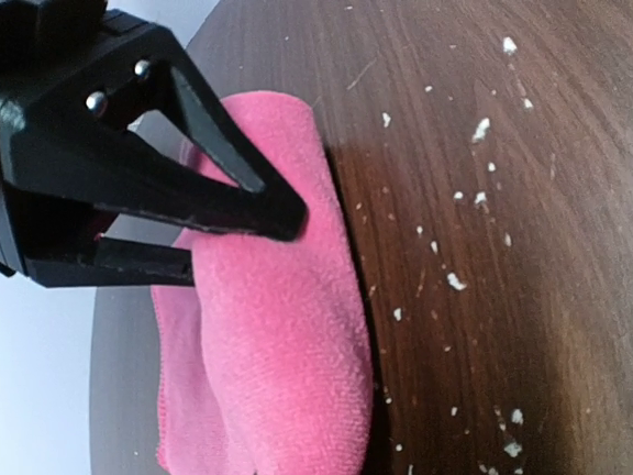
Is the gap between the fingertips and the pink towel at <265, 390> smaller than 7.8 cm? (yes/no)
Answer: Yes.
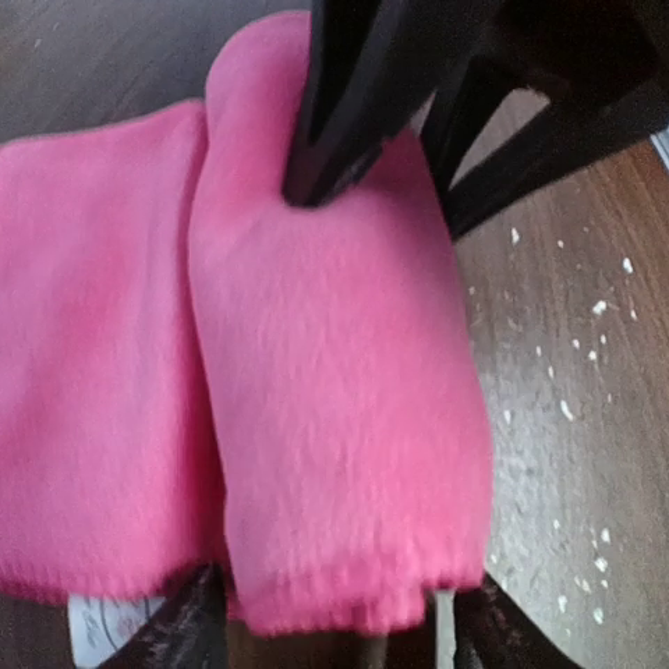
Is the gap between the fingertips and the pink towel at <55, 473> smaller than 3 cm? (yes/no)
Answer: No.
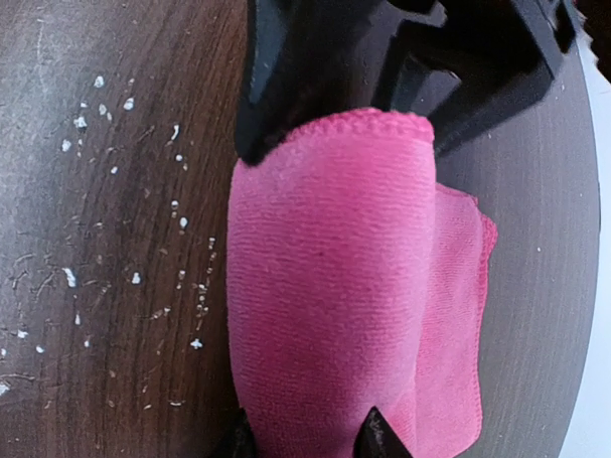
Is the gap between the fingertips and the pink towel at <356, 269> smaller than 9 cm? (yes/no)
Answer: Yes.
